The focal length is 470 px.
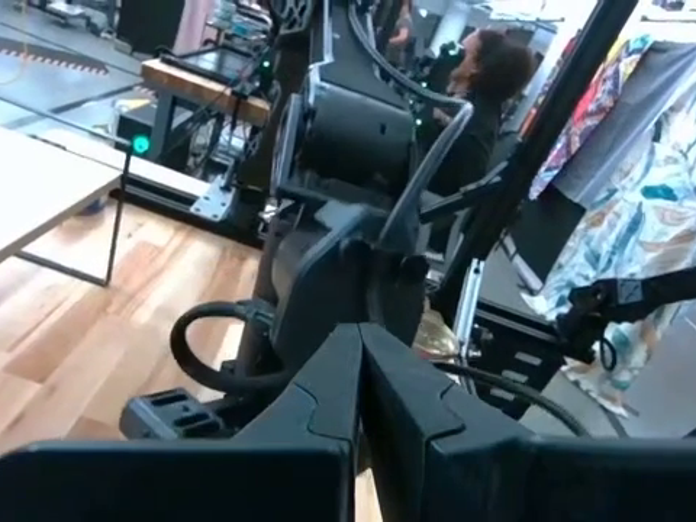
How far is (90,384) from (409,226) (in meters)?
0.363

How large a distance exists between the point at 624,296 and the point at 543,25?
13.250ft

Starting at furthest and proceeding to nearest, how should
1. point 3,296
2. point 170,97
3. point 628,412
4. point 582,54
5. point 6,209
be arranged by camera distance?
point 628,412 → point 170,97 → point 582,54 → point 3,296 → point 6,209

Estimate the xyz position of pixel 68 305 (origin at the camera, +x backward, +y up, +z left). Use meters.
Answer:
(-0.493, -0.048, 0.306)

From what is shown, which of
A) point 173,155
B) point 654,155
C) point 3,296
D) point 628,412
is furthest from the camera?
point 654,155

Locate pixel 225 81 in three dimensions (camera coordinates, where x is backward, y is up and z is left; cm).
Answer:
(-179.7, 69.5, 47.8)

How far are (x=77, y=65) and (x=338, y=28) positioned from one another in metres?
4.634

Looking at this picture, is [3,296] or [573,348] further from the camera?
[573,348]

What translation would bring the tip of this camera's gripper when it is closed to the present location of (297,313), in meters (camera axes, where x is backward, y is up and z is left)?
(-0.084, -0.002, 0.024)

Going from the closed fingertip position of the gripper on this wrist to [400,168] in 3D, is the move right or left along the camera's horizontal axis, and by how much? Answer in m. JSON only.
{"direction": "right", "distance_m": 0.027}

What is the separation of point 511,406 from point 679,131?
8.847ft

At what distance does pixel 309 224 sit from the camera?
8.86 inches

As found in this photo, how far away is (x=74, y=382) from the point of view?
415mm

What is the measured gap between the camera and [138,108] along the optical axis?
2309 millimetres

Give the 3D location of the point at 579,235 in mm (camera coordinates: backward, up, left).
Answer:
(-3259, 171, -1555)

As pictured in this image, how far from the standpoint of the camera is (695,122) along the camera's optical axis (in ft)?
8.813

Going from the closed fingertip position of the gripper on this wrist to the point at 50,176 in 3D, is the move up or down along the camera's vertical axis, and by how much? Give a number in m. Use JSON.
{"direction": "up", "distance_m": 0.099}

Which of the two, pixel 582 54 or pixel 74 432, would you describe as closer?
pixel 74 432

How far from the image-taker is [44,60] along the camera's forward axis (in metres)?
3.836

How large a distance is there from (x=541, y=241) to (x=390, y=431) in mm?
3841

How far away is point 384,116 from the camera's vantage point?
27.1 cm

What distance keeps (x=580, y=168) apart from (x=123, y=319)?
3.701 meters

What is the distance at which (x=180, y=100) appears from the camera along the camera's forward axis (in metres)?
1.831

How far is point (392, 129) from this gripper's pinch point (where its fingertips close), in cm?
18.7

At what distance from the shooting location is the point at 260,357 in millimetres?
270

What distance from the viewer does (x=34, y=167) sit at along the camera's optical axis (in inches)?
16.54
